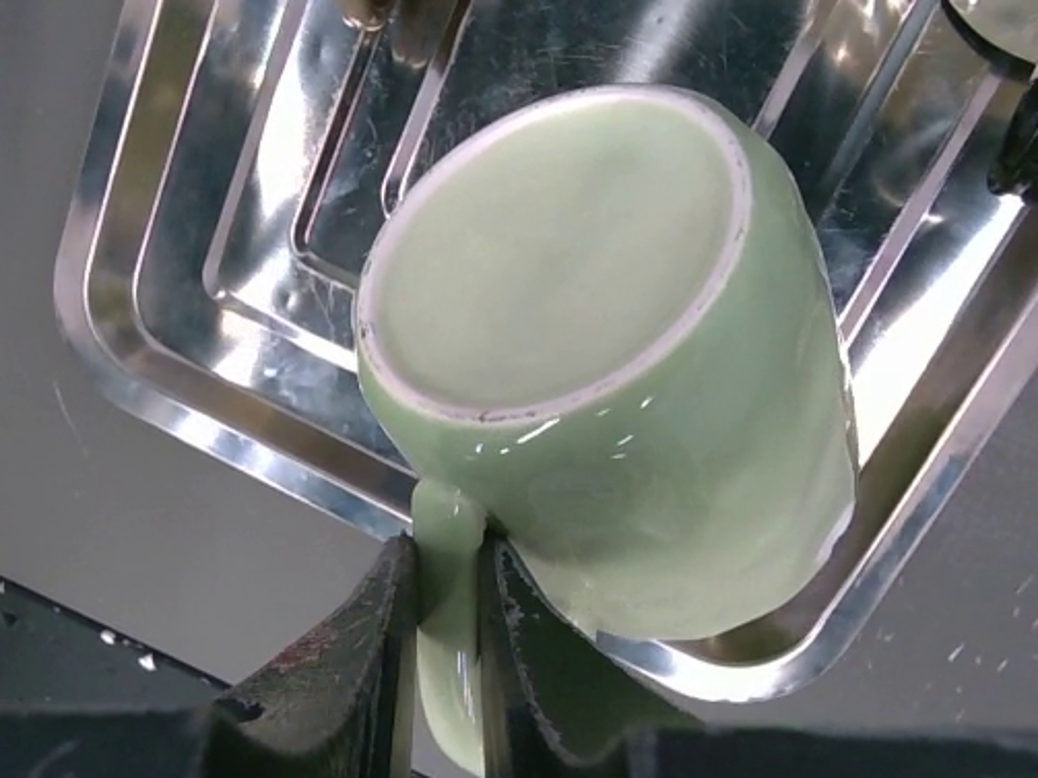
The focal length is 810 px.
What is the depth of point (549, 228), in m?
0.133
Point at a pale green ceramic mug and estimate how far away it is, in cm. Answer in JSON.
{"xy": [601, 353], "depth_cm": 12.1}
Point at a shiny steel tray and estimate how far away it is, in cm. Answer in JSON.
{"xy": [261, 137], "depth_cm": 23.3}
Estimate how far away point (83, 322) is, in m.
0.249
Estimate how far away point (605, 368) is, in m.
0.120
